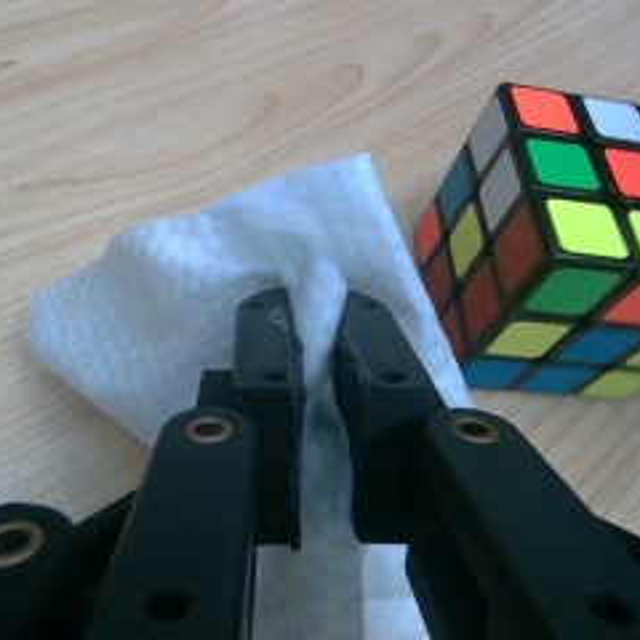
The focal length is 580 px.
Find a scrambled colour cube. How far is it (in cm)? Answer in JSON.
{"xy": [593, 246], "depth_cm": 11.4}
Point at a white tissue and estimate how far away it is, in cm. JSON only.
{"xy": [222, 286], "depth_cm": 9.8}
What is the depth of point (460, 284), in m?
0.15
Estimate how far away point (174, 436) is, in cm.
6.9
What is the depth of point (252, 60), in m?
0.22
